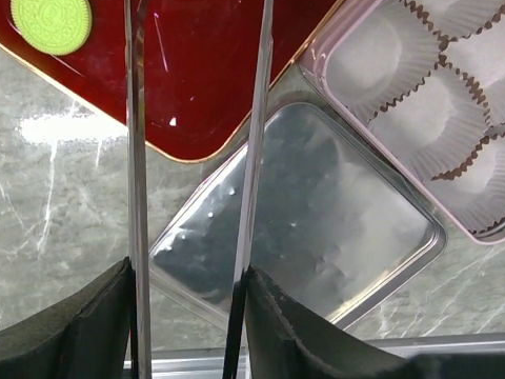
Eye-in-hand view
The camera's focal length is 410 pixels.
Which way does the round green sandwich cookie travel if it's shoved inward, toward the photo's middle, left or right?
right

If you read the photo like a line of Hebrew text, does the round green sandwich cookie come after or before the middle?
after

